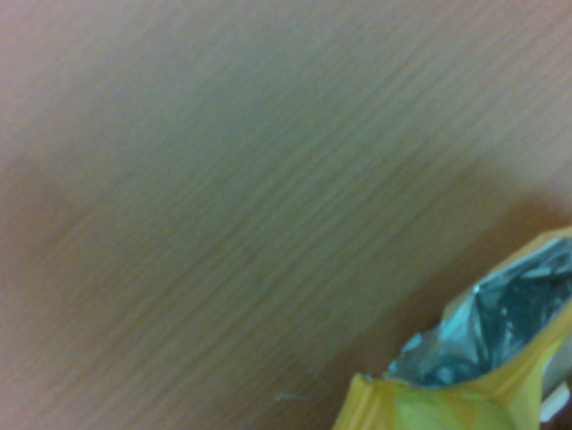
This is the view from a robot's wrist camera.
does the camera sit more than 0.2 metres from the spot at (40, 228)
No.
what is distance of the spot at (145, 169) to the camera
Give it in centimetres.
It's 12.4 centimetres away.
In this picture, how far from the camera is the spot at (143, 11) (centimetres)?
I'd estimate 12.2 centimetres.
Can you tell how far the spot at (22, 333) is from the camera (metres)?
Roughly 0.125 metres from the viewpoint.
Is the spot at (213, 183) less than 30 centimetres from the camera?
Yes.
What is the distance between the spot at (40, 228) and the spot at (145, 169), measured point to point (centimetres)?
approx 2.0 centimetres
